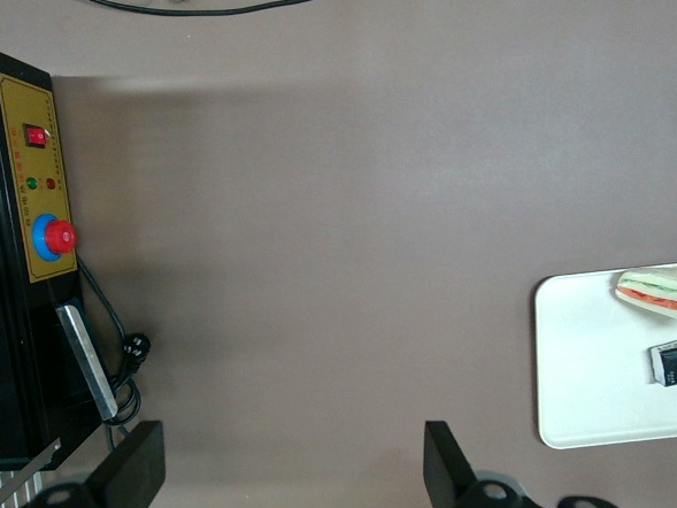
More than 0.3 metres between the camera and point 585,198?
yes
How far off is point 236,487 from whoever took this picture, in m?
roughly 0.616 metres
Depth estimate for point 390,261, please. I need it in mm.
roughly 583 millimetres
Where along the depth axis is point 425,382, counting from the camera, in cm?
roughly 60.6 centimetres
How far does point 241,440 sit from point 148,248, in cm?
roughly 28.9 centimetres
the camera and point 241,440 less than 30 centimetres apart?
no
